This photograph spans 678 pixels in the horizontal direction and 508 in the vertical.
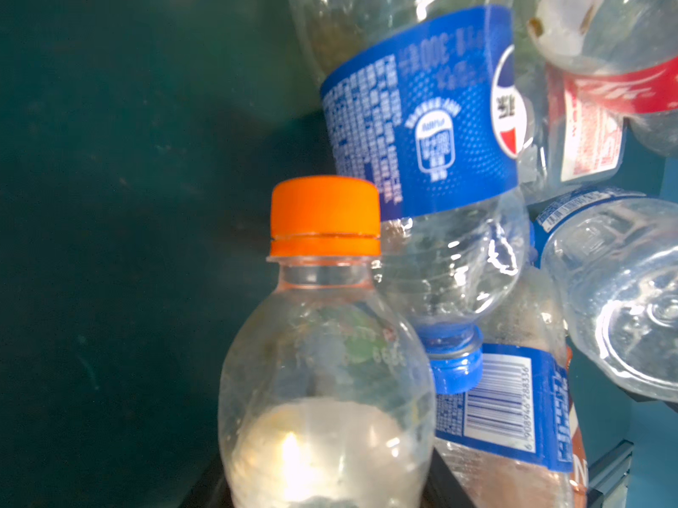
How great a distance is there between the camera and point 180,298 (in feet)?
0.28

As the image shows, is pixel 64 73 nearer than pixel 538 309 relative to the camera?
Yes

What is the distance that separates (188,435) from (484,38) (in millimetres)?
132

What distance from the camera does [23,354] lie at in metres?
0.06

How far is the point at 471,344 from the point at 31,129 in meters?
0.13

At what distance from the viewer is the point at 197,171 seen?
0.09 metres

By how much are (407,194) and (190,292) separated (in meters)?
0.07

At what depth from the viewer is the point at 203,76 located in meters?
0.09

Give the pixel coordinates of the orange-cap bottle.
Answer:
(324, 373)

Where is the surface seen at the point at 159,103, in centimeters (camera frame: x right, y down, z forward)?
(-5.2, -4.0, 8.1)

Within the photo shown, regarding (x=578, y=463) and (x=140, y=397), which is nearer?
(x=140, y=397)

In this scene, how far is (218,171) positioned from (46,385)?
7.2cm

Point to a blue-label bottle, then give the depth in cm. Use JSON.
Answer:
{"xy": [426, 132], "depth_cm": 7.2}

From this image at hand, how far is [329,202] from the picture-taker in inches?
2.58

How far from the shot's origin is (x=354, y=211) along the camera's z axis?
0.07 m

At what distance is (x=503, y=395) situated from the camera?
0.346 feet

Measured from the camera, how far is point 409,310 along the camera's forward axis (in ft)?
0.26

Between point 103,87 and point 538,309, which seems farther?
point 538,309

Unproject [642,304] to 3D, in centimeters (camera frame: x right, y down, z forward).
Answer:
(11.0, 1.7, 11.0)
